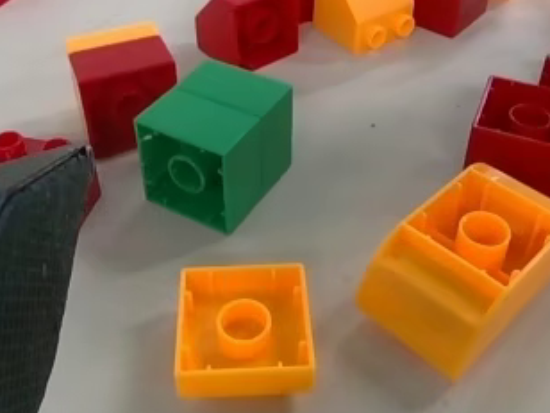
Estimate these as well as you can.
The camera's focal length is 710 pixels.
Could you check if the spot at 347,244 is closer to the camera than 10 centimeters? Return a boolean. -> False
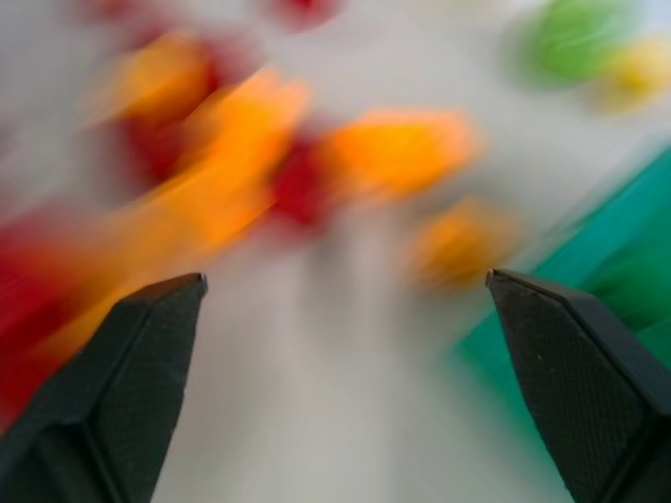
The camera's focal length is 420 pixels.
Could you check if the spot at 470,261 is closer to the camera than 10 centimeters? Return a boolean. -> False
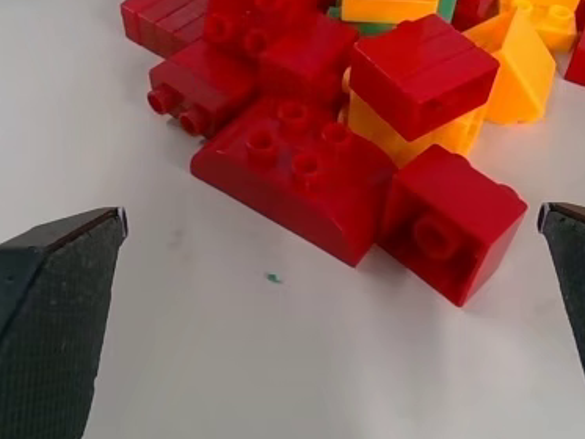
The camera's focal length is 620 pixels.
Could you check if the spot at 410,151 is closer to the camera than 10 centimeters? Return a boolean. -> False
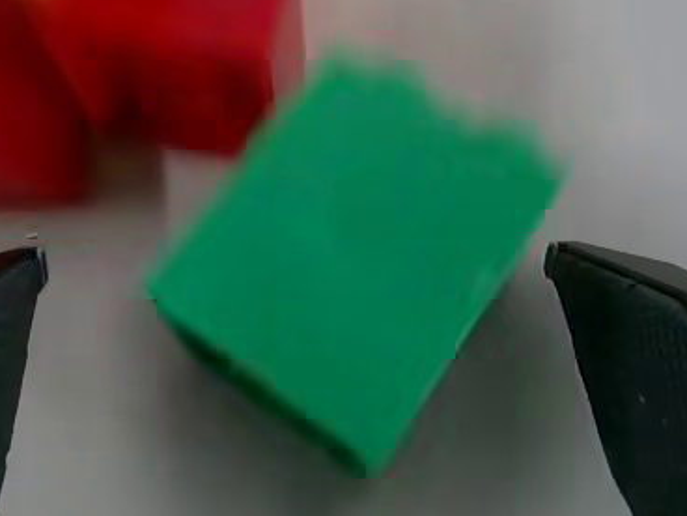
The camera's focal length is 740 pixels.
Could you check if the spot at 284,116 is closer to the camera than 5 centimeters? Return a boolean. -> False
